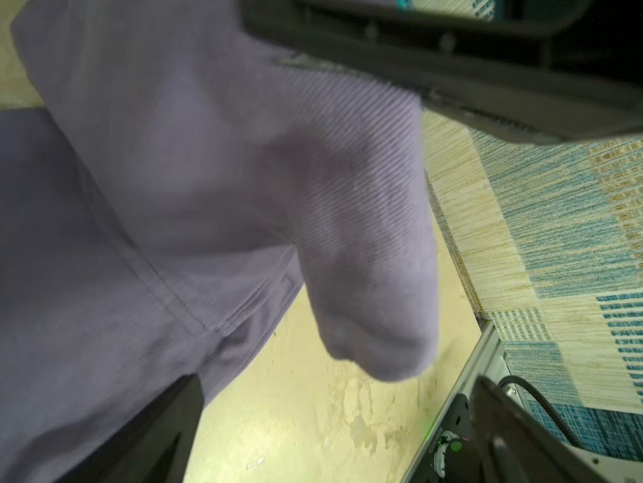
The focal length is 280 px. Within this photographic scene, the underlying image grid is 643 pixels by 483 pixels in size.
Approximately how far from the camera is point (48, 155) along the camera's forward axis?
0.719 feet

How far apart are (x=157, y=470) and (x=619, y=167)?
0.614 meters

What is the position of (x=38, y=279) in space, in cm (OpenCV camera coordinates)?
(-19.0, 2.4, 19.9)

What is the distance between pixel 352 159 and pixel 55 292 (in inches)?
9.24

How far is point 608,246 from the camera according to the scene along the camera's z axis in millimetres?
429

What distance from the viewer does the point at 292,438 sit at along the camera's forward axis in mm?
279

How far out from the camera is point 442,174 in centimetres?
61.1

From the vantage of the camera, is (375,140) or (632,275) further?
(632,275)

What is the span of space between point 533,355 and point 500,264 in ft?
0.628

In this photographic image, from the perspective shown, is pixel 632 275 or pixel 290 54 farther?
pixel 632 275

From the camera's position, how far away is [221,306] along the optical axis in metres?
0.264

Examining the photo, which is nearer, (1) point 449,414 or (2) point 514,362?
(1) point 449,414

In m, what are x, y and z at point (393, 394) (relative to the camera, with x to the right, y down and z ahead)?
(0.097, 0.191, 0.372)

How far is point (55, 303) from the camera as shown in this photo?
0.201 metres

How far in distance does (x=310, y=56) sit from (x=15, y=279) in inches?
9.49

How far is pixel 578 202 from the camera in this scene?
442 millimetres

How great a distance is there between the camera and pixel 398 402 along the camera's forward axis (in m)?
0.373
